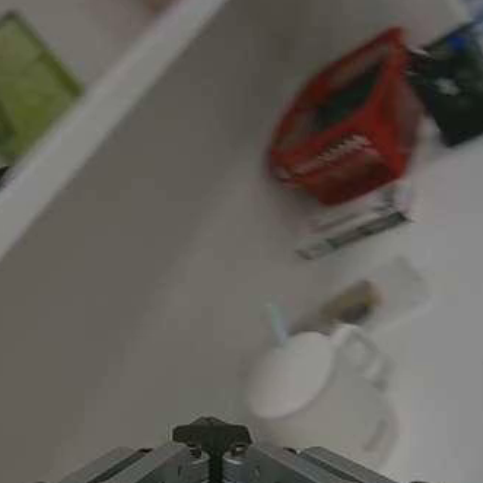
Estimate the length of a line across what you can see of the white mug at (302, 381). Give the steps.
Actual span ≈ 11.1 cm
Edge pixels: (252, 369), (388, 403)
Apparent span = √((388 - 252)² + (403 - 369)²) = 140 px
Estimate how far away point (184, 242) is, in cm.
66.1
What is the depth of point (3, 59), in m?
0.478
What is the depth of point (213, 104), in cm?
75.6
